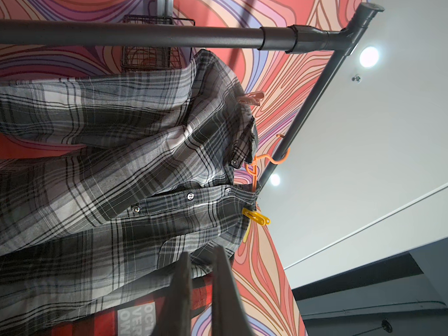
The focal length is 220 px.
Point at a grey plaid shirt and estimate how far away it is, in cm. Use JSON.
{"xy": [18, 245], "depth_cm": 27.3}
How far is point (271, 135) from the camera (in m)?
0.848
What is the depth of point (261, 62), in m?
0.584
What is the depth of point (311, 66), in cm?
63.7
